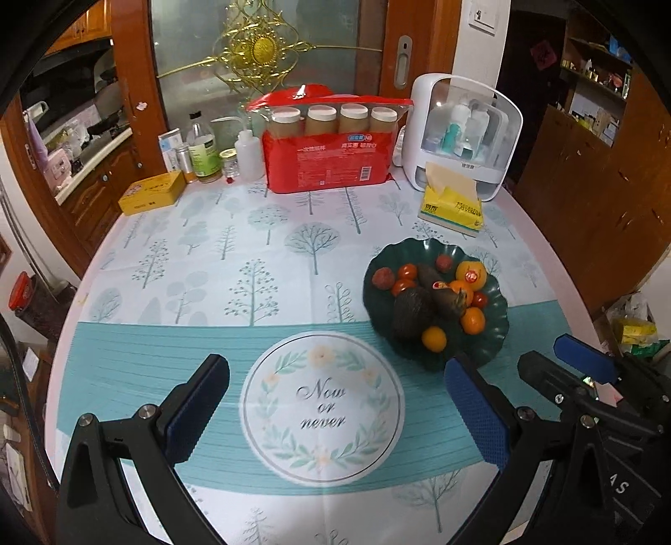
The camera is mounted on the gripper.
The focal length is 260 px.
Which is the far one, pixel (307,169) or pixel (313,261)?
As for pixel (307,169) and pixel (313,261), the farther away is pixel (307,169).

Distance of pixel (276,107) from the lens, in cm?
The camera sees pixel (276,107) at a depth of 37.7 centimetres.

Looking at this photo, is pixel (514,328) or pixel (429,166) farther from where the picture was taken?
Between pixel (514,328) and pixel (429,166), the greater distance from the camera belongs to pixel (429,166).

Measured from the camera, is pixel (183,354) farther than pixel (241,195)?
No.

